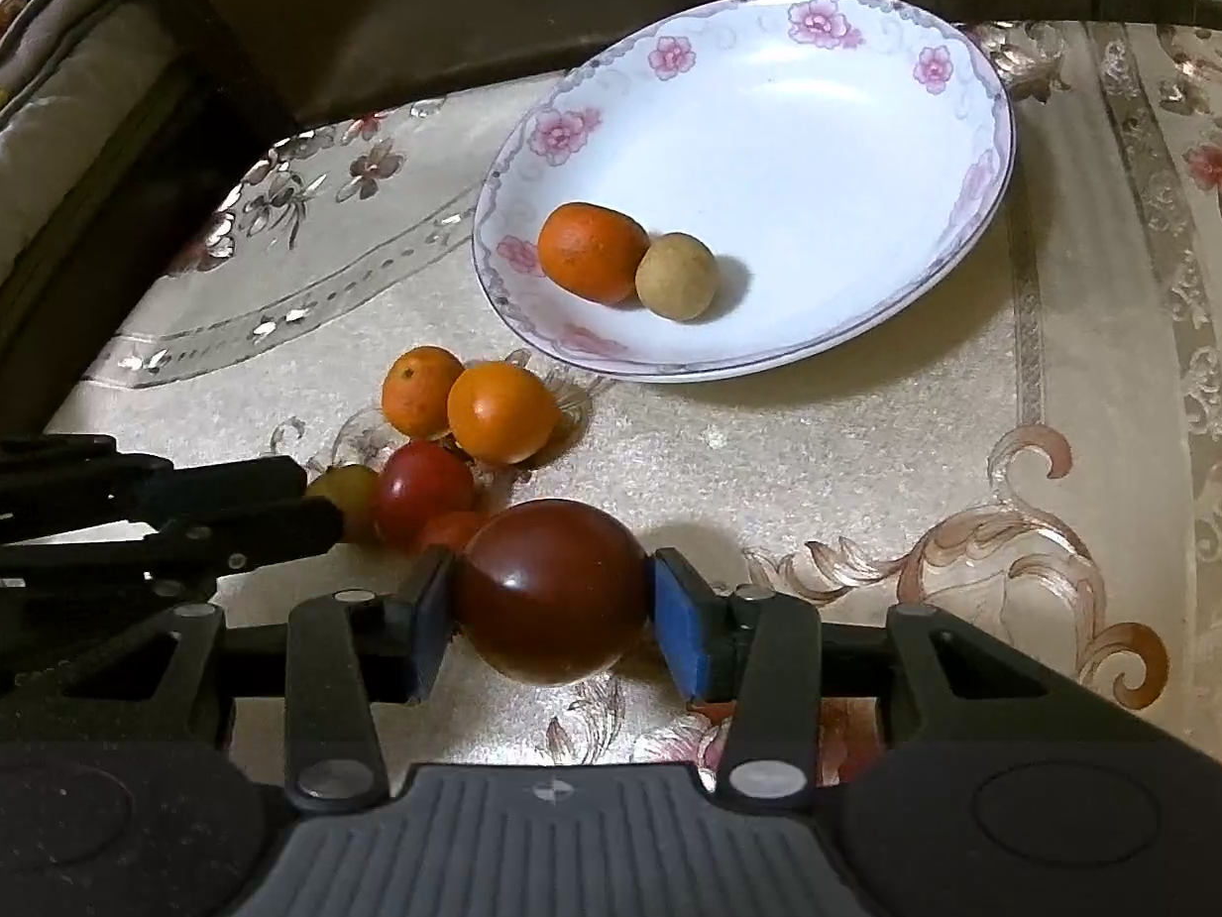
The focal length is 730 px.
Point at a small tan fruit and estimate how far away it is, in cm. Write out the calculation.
Position in the image: (676, 275)
Opposite edges: (660, 317), (698, 240)
Span in the image = √((698 − 660)² + (317 − 240)²) = 86 px
Real span ≈ 2.5 cm
Distance = focal length × real span / span in the image = 730 × 2.5 / 86 = 21.2 cm
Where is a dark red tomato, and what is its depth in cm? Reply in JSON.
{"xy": [550, 590], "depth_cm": 12.4}
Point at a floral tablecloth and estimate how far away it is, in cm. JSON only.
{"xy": [1100, 382], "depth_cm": 15.5}
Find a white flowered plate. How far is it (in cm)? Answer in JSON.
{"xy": [902, 243], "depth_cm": 19.6}
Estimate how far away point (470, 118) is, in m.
0.352
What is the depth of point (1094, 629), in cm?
12.6
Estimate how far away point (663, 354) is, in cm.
21.0
